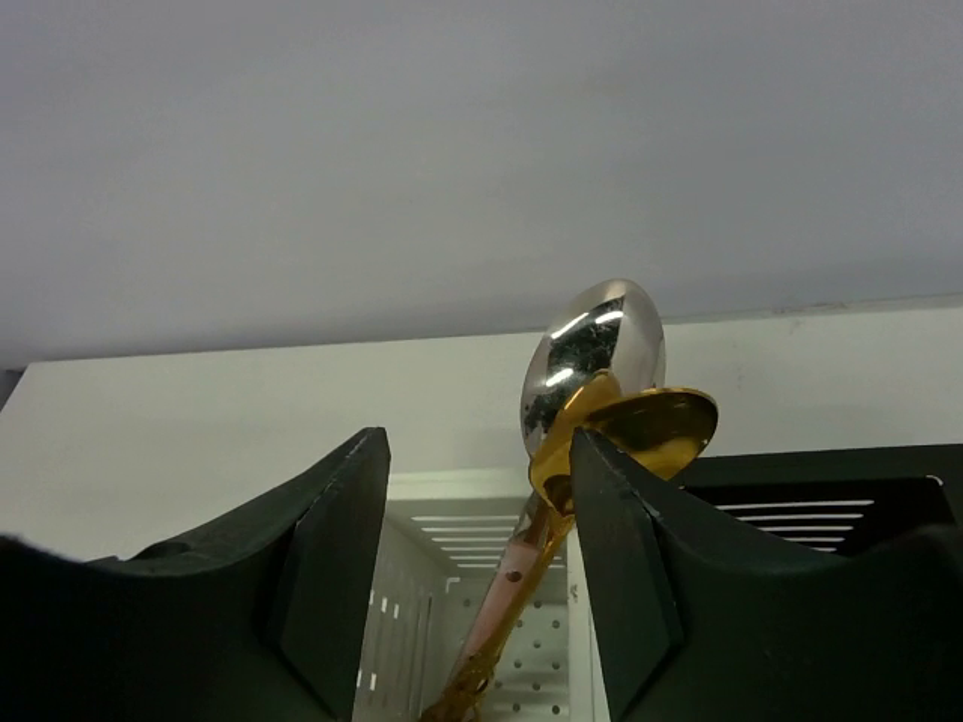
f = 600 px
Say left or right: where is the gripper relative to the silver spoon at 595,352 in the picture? Left.
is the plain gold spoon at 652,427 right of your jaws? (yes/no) Yes.
